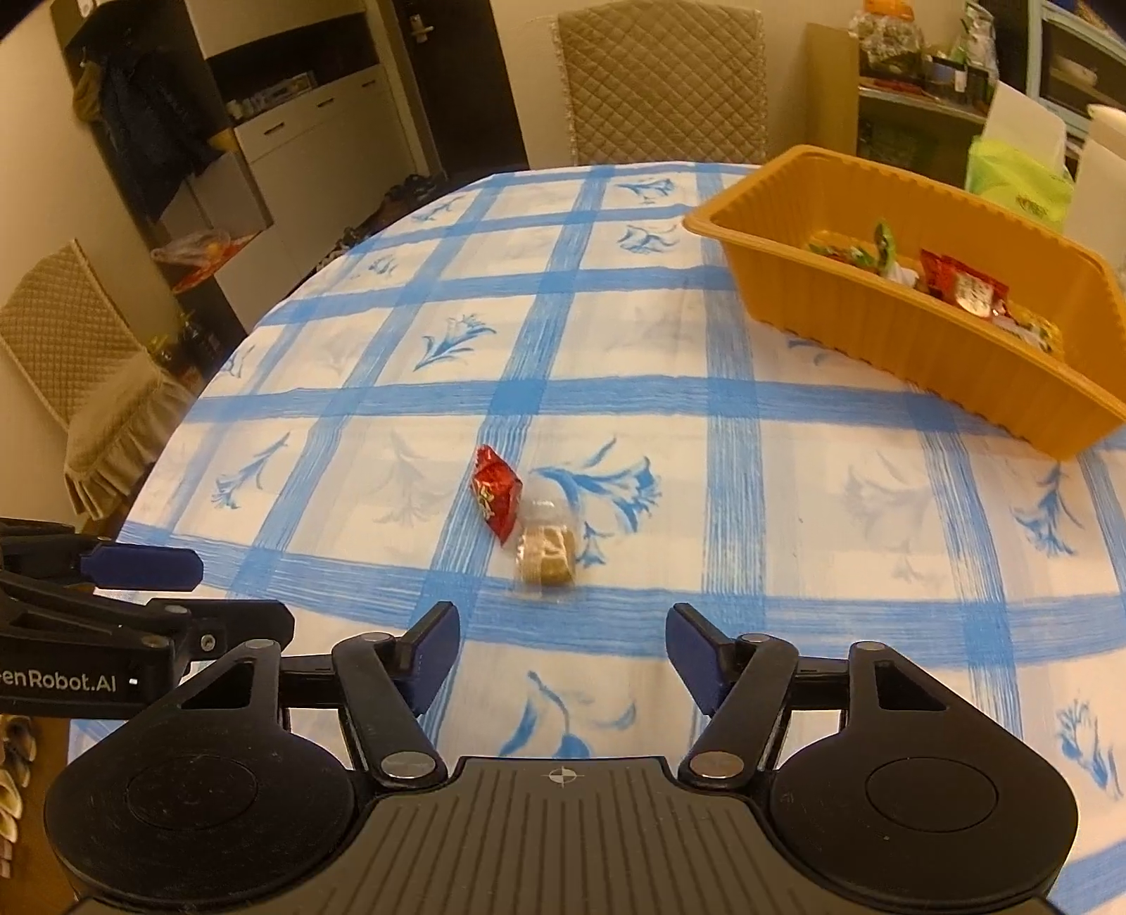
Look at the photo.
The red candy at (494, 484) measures two centimetres across.
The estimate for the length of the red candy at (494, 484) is four centimetres.
